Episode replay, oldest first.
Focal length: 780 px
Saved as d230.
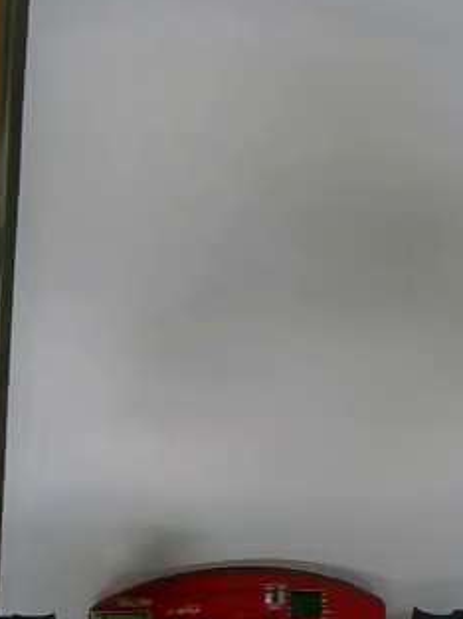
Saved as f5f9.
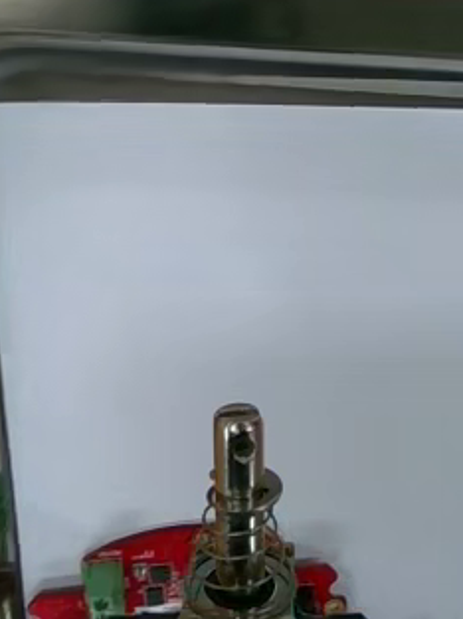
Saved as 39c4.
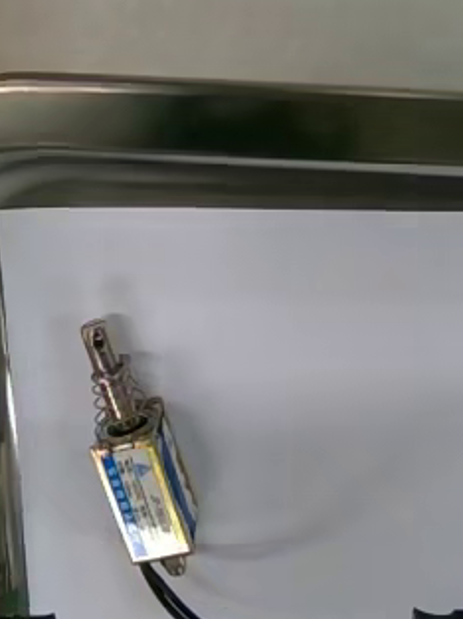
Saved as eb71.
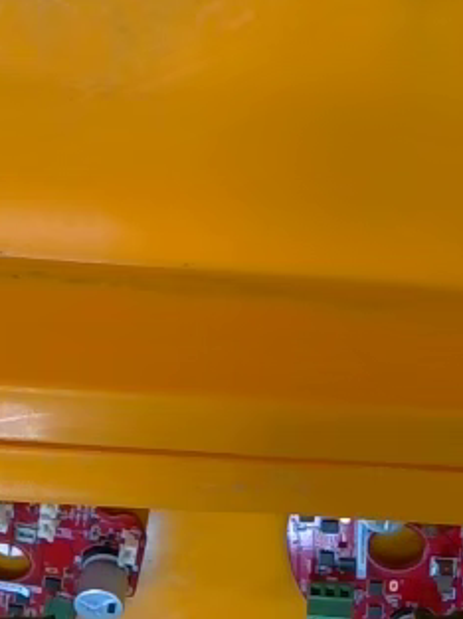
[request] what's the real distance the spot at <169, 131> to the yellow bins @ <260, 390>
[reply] About 8.0 cm.
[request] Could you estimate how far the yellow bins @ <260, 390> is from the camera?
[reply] Roughly 18.2 cm from the viewpoint.
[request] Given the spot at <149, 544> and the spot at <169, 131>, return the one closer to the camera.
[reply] The spot at <169, 131> is closer to the camera.
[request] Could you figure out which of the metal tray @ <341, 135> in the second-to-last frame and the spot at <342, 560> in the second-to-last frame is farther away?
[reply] My answer is the spot at <342, 560> in the second-to-last frame.
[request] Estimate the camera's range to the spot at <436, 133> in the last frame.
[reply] 21.7 cm, roughly.
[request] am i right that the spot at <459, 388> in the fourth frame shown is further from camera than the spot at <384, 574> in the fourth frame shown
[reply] no
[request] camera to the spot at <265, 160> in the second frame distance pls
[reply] The depth is 16.9 cm.
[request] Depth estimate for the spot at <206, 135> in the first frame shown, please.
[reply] I'd say 11.5 cm.
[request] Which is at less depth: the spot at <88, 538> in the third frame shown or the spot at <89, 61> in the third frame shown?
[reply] The spot at <89, 61> in the third frame shown is the nearer one.
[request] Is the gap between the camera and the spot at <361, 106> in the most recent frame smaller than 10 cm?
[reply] no
